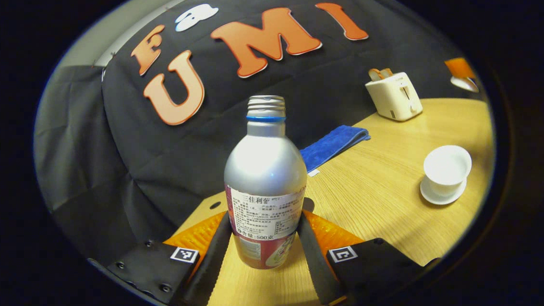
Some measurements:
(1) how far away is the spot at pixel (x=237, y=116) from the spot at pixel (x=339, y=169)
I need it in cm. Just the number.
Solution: 37.5
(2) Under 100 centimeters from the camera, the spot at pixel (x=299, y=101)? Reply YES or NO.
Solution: YES.
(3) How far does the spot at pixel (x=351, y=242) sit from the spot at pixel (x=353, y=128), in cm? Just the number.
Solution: 45.6
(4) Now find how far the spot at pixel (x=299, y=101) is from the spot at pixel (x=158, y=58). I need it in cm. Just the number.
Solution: 64.0
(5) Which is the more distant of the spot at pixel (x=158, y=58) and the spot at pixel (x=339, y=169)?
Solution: spot at pixel (x=158, y=58)
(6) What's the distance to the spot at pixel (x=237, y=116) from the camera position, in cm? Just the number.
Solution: 50.6
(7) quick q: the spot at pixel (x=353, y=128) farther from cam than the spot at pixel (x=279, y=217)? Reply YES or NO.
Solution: YES.
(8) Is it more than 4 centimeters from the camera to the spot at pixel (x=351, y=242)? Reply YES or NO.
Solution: YES.
